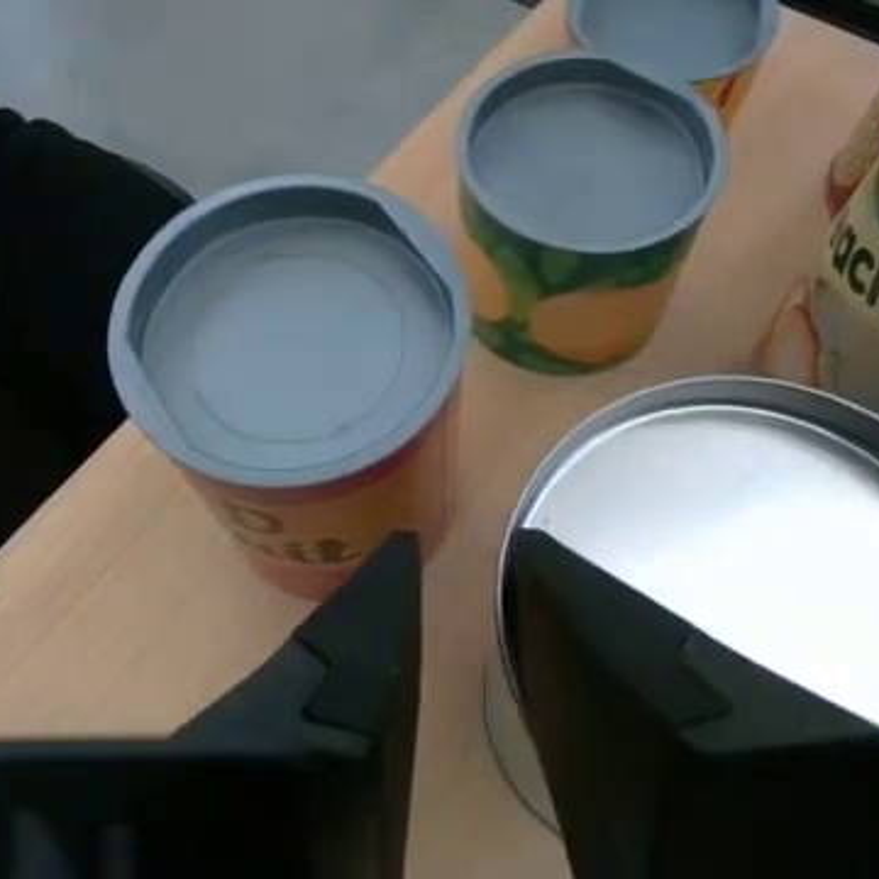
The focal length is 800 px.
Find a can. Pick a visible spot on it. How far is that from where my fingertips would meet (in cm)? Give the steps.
Where the fingertips would meet: at (474, 578), depth ~ 10.9 cm
Can: at (289, 333), depth ~ 14.3 cm
Forward = object depth - fingertip depth = 14.3 - 10.9 = 3.4 cm
Right of the fingertips ~ -3.0 cm
Down from the fingertips ~ -3.8 cm
Total distance = sqrt(forward**2 + right**2 + down**2) = sqrt(3.4**2 + (-3.0)**2 + (-3.8)**2) = 5.9 cm
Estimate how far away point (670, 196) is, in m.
0.18
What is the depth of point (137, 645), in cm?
19.6
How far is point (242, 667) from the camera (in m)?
0.19
